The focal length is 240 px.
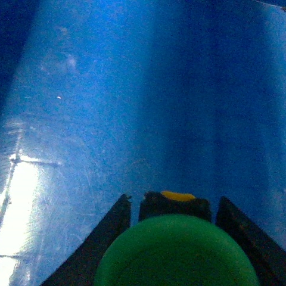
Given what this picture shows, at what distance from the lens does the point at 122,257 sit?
0.062 metres

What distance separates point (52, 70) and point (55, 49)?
21 millimetres

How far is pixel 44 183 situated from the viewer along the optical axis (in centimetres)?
18.3

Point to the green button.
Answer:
(176, 250)

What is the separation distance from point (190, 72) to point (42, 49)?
5.48 inches

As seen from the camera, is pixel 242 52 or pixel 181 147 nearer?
pixel 181 147

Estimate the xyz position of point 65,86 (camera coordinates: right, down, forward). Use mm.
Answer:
(-67, -49, 211)

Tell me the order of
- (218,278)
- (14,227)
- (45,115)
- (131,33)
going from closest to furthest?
(218,278)
(14,227)
(45,115)
(131,33)

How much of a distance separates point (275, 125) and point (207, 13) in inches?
5.63

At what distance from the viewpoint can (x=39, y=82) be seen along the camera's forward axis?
0.686ft

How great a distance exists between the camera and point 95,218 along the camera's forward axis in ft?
0.595

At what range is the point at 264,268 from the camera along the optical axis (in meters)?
0.061

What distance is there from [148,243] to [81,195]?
131mm

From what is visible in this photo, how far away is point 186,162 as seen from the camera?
205 mm

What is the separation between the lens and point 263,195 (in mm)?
206

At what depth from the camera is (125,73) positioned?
223 millimetres

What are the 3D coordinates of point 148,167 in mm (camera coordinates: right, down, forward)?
(5, 21, 199)

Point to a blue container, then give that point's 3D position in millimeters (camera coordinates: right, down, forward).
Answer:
(134, 107), at (-8, -31, 214)

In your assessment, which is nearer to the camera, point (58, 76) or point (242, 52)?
point (58, 76)
